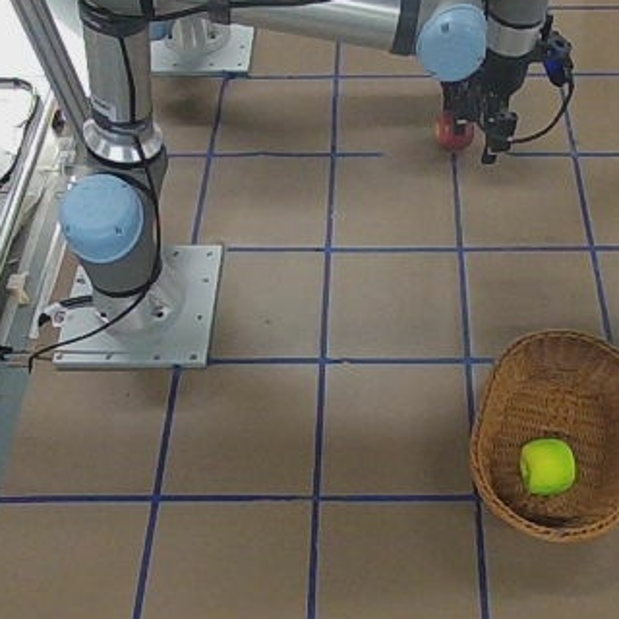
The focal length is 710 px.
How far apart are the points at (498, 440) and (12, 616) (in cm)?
73.4
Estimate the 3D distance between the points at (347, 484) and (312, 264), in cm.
43.4
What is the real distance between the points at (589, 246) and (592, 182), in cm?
16.9
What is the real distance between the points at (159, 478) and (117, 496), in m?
0.065
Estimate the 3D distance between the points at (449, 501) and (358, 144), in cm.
78.6
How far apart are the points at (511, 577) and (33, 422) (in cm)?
77.8
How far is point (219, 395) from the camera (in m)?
1.152
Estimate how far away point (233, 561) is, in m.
1.019
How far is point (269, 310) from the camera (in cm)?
123.5
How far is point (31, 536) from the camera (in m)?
1.035
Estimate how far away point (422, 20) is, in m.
0.760
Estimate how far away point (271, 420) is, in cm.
113.0
